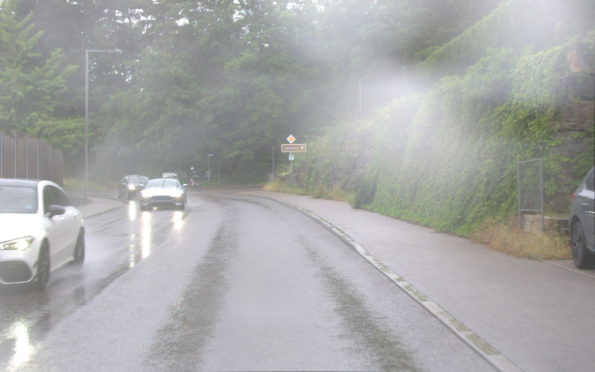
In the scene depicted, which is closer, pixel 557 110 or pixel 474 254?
pixel 474 254

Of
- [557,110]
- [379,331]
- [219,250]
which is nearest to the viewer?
[379,331]

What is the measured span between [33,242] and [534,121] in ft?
32.8

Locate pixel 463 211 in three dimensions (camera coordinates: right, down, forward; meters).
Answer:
(3.58, 0.63, 22.63)

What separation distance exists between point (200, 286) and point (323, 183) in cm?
4458

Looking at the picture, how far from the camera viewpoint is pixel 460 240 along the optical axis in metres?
20.4

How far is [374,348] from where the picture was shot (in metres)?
9.20

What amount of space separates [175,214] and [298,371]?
120 feet

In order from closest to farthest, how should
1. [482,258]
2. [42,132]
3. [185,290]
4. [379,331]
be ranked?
[379,331]
[185,290]
[482,258]
[42,132]

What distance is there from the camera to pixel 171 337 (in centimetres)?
979

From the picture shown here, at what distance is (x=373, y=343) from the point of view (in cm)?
940

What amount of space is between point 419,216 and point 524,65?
6.31 m

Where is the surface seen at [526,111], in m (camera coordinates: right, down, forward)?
(4.45, -1.36, 20.50)

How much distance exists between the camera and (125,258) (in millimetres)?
18140

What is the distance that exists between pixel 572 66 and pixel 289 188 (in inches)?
1907

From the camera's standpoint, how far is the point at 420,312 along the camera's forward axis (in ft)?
37.3

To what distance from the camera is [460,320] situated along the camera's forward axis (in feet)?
34.5

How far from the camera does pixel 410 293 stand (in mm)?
13178

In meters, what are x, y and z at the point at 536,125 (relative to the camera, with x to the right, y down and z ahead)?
(4.46, -1.05, 19.68)

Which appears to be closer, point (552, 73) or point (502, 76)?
point (552, 73)

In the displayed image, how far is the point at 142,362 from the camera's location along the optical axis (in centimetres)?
847

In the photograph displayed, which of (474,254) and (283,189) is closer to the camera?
(474,254)

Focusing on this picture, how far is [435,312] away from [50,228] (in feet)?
18.3
